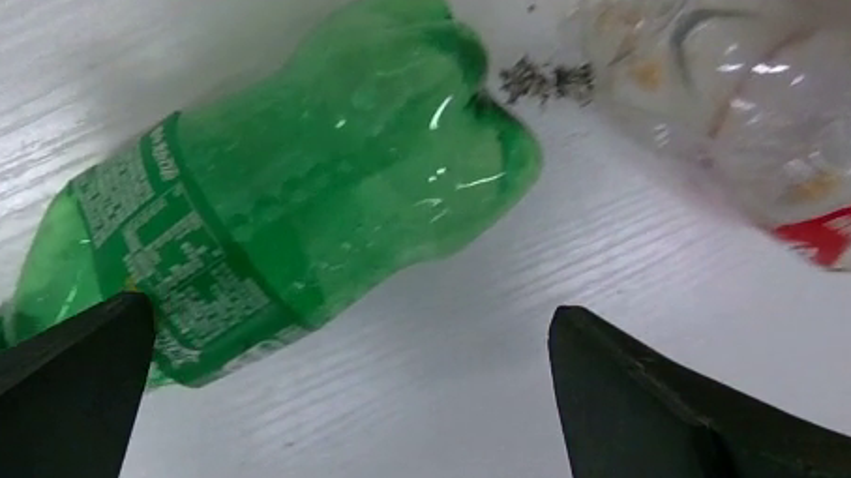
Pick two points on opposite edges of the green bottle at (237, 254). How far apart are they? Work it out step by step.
Physical size: about 5.6 cm
Edge pixels: (157, 127), (290, 339)
Size in the image = sqrt((290 - 157)^2 + (339 - 127)^2) = 250 px
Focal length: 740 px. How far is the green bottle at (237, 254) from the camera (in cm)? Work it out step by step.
Depth = focal length * physical size / size in the image = 740 * 5.6 / 250 = 16.6 cm
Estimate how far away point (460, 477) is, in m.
0.242
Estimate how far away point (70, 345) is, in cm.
11.2
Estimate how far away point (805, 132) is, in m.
0.173
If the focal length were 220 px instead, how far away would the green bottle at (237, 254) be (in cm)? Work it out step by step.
Depth = focal length * physical size / size in the image = 220 * 5.6 / 250 = 4.9 cm
